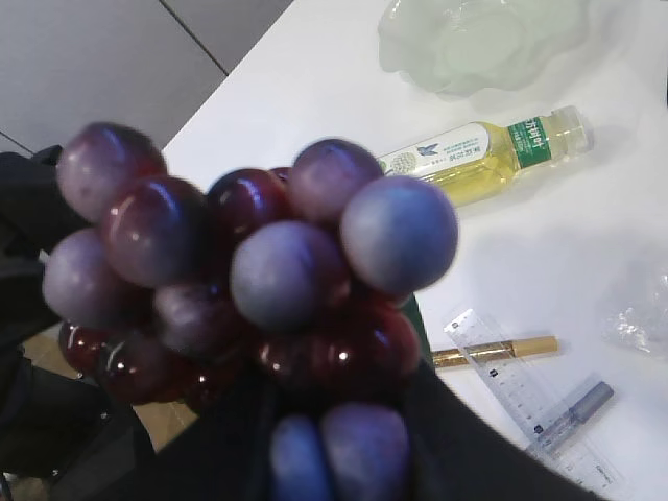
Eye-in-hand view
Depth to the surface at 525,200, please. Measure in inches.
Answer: It's roughly 19.1 inches from the lens.
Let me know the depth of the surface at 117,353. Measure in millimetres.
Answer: Roughly 94 millimetres from the viewpoint.
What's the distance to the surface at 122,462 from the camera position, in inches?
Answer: 20.5 inches from the camera.
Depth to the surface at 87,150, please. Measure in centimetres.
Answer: Somewhere near 8.9 centimetres.
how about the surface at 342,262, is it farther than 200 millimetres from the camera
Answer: nope
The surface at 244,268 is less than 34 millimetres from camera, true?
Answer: nope
